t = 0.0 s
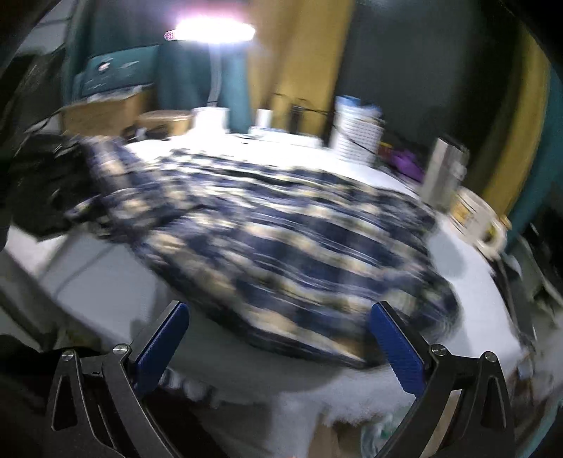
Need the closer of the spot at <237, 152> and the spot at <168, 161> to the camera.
the spot at <168, 161>
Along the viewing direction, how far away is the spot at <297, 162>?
42.4 centimetres
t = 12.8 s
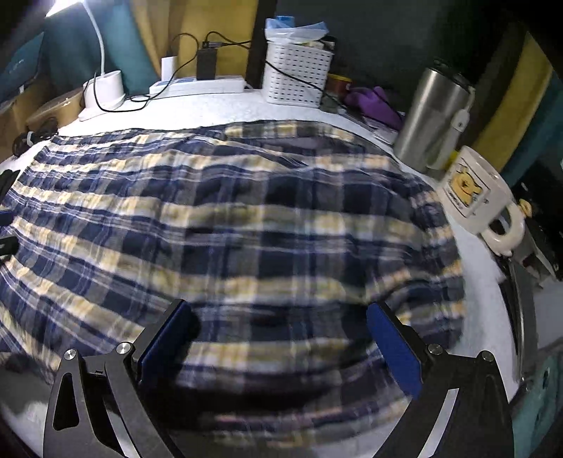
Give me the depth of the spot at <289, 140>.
15.3 centimetres
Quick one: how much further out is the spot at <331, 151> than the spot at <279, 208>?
2.4 centimetres
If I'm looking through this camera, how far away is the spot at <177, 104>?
27.3 centimetres
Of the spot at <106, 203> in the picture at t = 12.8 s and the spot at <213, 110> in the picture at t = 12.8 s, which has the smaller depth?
the spot at <106, 203> in the picture at t = 12.8 s
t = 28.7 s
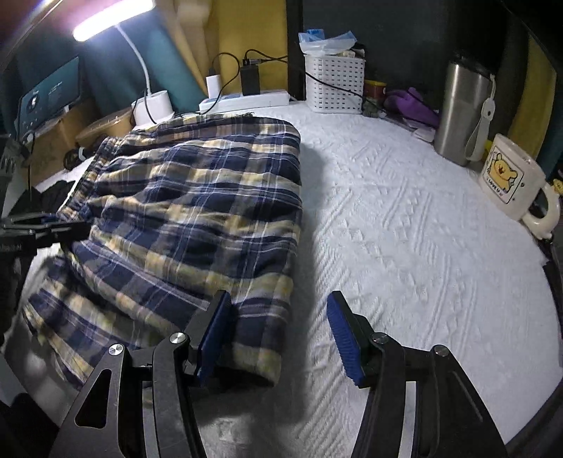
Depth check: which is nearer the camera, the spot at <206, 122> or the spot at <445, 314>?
the spot at <445, 314>
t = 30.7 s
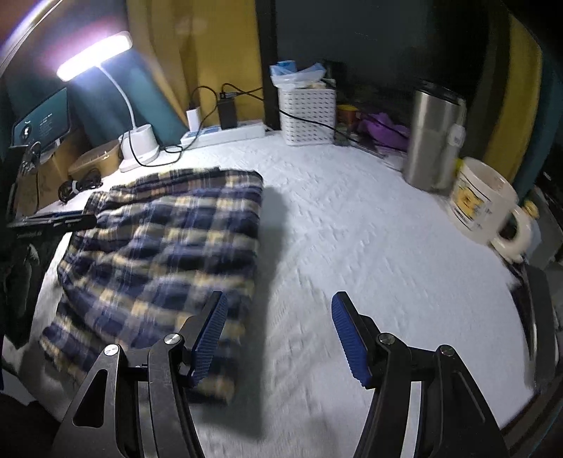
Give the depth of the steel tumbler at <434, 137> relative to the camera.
19.4 centimetres
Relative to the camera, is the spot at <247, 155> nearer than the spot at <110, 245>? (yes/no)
no
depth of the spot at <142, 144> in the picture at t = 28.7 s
17.9 centimetres
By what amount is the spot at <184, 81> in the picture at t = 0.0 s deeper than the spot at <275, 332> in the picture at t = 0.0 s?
31.1 centimetres
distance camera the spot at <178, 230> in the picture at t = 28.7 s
13.7 centimetres
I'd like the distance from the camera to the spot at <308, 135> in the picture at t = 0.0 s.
53.6 centimetres
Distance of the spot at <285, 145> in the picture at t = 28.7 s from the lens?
18.3 centimetres
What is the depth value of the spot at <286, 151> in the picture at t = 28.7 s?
17.8 centimetres
